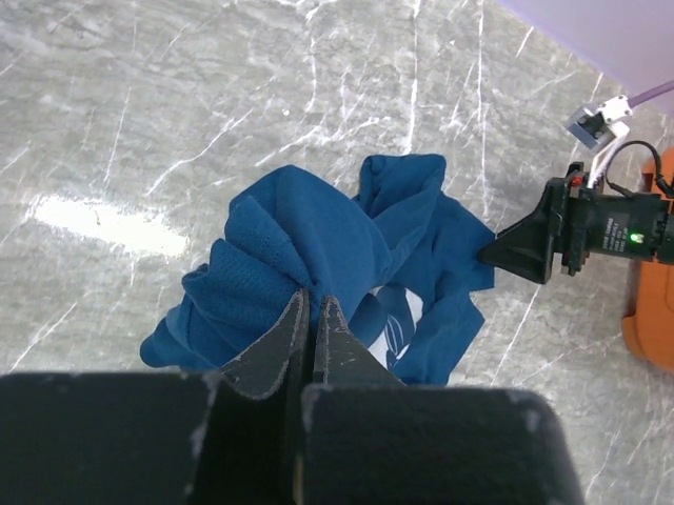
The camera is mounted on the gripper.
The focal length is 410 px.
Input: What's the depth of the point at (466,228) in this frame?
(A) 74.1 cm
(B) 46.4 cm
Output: B
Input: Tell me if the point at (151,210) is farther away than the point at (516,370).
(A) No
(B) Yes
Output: A
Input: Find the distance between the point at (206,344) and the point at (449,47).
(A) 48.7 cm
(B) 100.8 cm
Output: A
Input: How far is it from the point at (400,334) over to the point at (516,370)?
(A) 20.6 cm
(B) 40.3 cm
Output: A
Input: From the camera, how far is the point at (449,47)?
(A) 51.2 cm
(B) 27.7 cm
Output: A
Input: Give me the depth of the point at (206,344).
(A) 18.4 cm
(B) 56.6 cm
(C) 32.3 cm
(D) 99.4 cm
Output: A
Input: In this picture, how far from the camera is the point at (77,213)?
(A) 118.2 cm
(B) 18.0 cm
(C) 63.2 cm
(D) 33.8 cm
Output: D
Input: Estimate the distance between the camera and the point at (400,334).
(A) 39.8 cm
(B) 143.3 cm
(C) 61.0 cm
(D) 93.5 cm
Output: A
